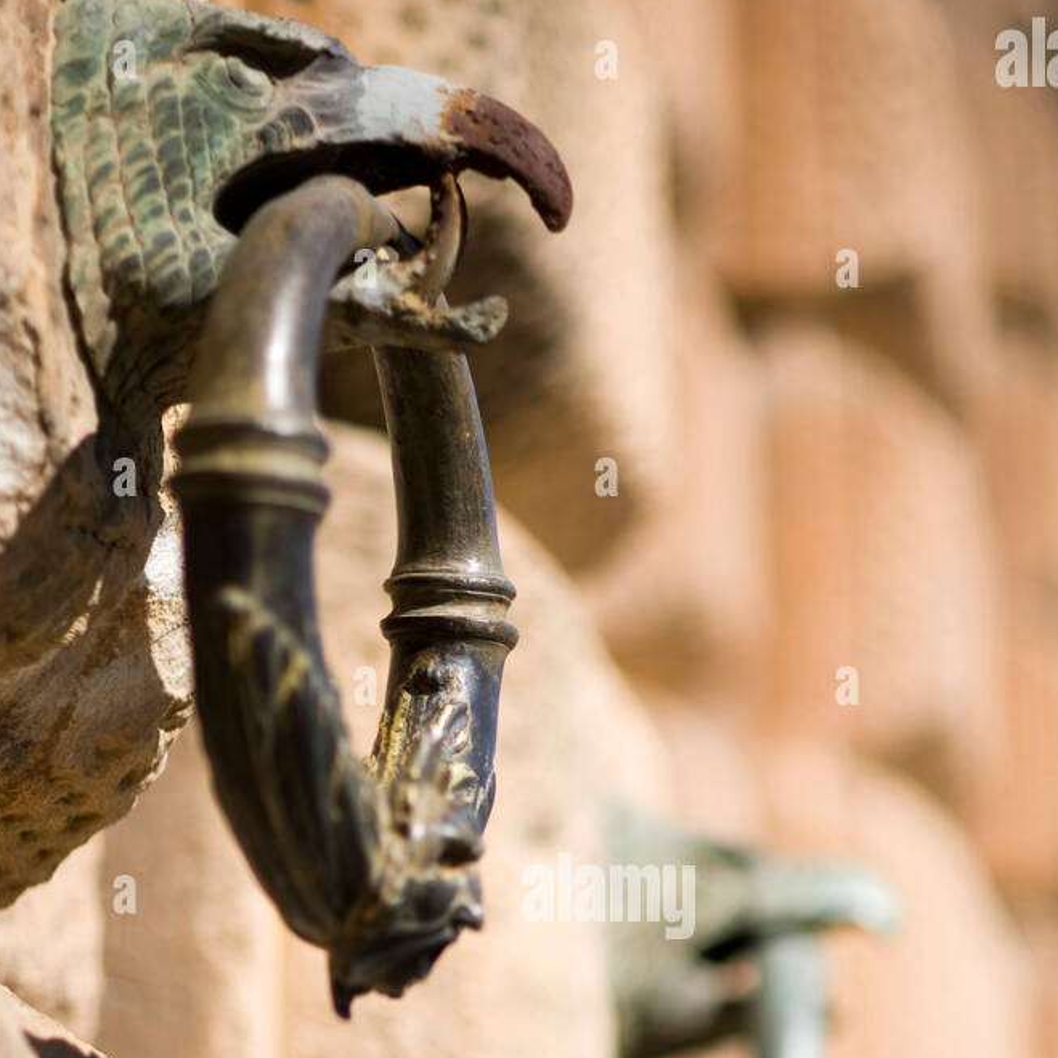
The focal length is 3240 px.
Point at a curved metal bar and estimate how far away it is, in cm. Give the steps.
Pixel: (268, 631)
Opposite edges: (309, 182), (382, 992)
Apparent size = sqrt((382 - 309)^2 + (992 - 182)^2) = 813 px
True size: about 23.8 cm
Distance from the camera = focal length * true size / apparent size = 3240 * 23.8 / 813 = 94.8 cm
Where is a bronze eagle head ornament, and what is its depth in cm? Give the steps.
Pixel: (243, 336)
Opposite edges: (215, 5), (411, 978)
Apparent size = sqrt((411 - 215)^2 + (978 - 5)^2) = 993 px
True size: about 30.8 cm
Distance from the camera = focal length * true size / apparent size = 3240 * 30.8 / 993 = 100.5 cm
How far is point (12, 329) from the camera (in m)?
0.965
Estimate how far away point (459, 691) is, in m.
1.053
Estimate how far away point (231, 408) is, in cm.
91.6
